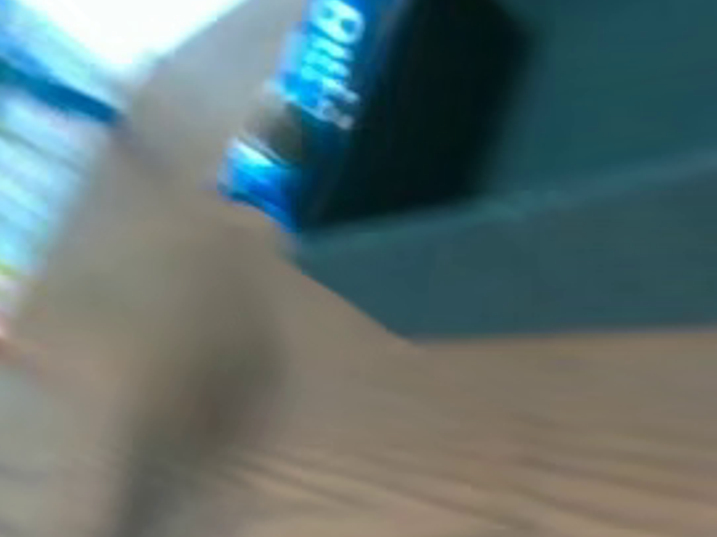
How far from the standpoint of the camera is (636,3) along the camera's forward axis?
39.4 cm

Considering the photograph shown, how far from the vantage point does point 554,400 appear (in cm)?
30.4

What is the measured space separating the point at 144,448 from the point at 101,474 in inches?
1.82

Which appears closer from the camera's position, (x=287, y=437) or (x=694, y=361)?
(x=694, y=361)

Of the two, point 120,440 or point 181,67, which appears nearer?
point 120,440

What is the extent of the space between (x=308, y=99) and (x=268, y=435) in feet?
0.717

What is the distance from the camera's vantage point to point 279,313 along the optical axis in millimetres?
488

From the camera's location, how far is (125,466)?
1.726 ft

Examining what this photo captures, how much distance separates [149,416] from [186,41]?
0.579 m

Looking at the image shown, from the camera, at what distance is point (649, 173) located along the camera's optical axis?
0.702 ft

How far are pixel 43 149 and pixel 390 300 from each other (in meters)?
0.805

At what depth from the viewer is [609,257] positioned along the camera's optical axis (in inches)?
9.96

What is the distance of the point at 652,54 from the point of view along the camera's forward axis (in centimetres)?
36.6

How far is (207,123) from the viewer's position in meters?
0.773

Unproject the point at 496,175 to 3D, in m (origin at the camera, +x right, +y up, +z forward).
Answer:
(0.064, 0.042, 0.402)

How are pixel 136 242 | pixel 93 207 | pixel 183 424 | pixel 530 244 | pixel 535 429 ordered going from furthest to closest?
pixel 93 207 → pixel 136 242 → pixel 183 424 → pixel 535 429 → pixel 530 244

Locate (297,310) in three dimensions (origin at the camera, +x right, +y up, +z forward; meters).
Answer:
(-0.033, -0.024, 0.472)

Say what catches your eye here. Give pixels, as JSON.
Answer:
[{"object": "container", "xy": [652, 167]}]
